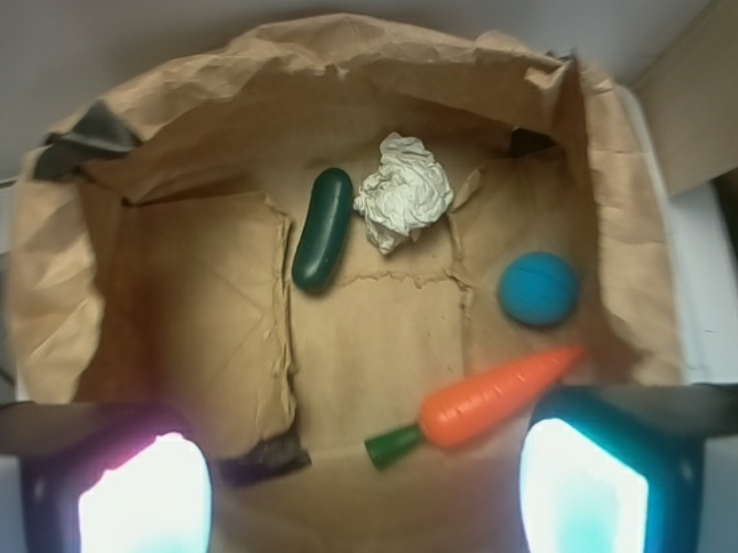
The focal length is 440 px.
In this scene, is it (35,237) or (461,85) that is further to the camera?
(461,85)

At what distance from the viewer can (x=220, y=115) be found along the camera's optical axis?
0.220m

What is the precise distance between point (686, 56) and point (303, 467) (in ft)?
1.006

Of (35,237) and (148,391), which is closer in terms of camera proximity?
(35,237)

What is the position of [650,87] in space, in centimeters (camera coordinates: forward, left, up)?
(26.6, -17.3, 11.6)

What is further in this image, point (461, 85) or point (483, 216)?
point (483, 216)

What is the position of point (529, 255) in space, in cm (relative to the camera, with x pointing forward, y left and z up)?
(24.2, -8.7, 1.2)

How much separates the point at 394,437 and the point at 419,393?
30 mm

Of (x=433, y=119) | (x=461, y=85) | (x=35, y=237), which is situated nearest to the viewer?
(x=35, y=237)

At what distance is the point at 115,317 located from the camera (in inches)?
9.18

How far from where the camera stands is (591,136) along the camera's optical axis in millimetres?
150

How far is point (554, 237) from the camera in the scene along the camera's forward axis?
25.8 centimetres

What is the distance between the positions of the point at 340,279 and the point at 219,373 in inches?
3.47

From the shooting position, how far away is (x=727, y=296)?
26.9 cm

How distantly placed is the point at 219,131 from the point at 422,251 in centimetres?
13.3

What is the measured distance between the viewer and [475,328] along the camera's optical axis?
0.257 m

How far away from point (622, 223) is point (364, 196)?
0.135 m

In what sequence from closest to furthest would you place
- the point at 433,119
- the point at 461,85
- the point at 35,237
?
the point at 35,237
the point at 461,85
the point at 433,119

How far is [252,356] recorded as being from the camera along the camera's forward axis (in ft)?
0.805

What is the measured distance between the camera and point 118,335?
23.4 cm

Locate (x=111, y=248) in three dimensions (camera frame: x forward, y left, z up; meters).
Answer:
(0.232, 0.142, 0.016)

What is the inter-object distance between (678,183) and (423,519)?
23.8 cm

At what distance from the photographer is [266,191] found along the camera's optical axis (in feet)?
0.861
